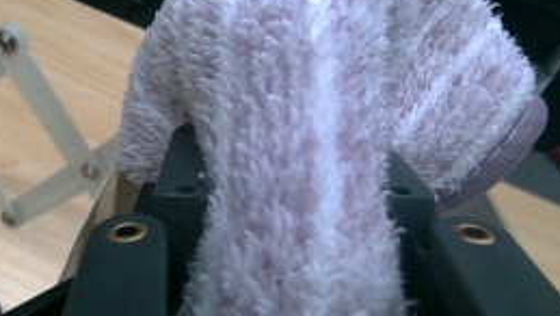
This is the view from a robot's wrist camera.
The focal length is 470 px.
point (241, 293) depth (from camera) (inches): 2.7
closer one (point (269, 228), point (107, 117)): point (269, 228)
estimated 3D distance, the fluffy pale purple towel at (329, 87) to point (269, 228) (inches): 1.0
deeper of point (440, 284) and point (89, 68): point (89, 68)
point (461, 293) distance from lens (inches): 2.5
the fluffy pale purple towel at (329, 87) depth from viewpoint (inches): 3.1
